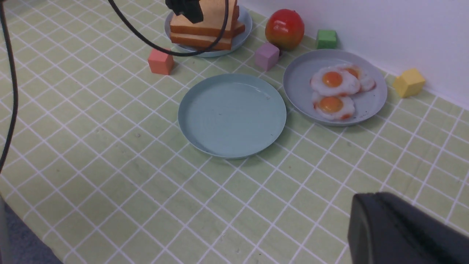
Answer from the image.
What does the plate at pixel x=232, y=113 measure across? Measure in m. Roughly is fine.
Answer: The plate at pixel x=232, y=113: about 0.19 m.
